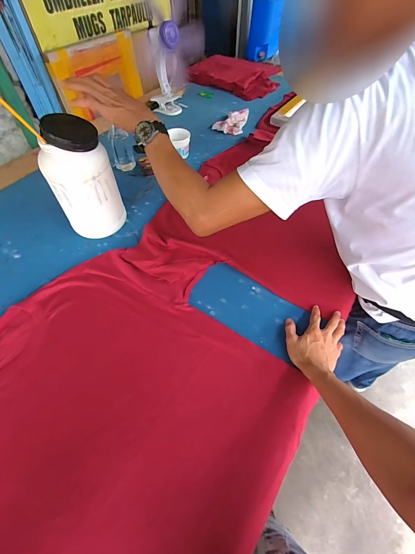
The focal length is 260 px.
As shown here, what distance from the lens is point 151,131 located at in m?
0.510

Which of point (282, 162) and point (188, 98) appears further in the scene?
point (188, 98)

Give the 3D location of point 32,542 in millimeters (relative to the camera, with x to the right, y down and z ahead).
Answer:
(-261, 394, 391)

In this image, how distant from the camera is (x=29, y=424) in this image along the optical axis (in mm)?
478

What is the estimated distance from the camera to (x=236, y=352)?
1.794ft

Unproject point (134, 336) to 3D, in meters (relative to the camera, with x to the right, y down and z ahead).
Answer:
(-0.159, 0.128, 0.572)

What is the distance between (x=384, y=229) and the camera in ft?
1.487

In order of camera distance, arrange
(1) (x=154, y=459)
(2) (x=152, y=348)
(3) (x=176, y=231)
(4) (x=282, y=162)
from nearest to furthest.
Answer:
(4) (x=282, y=162)
(1) (x=154, y=459)
(2) (x=152, y=348)
(3) (x=176, y=231)

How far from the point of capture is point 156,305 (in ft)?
1.994

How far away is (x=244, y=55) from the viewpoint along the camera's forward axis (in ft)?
7.085

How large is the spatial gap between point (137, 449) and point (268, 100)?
1459 millimetres

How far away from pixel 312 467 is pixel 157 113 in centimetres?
167.8

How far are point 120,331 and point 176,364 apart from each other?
145mm

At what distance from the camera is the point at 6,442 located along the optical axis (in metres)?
0.459

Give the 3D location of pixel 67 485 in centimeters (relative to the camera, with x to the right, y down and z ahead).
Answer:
(-22.9, 34.1, 43.2)

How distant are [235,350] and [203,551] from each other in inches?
11.99

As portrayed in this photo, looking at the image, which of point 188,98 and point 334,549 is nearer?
point 334,549

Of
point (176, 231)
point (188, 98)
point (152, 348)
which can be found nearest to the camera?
point (152, 348)

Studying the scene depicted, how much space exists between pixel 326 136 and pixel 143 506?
0.618 meters

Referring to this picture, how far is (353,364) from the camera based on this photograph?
2.571 feet

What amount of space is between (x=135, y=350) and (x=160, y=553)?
313mm

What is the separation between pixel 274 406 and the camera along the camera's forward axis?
488 mm

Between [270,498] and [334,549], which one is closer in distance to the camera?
[270,498]
